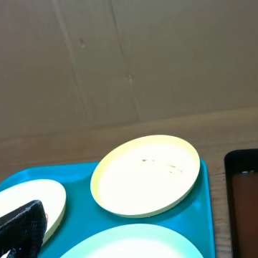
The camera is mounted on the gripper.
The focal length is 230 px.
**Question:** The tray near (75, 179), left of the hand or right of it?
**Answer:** left

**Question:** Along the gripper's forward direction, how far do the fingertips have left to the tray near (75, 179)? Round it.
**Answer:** about 30 cm

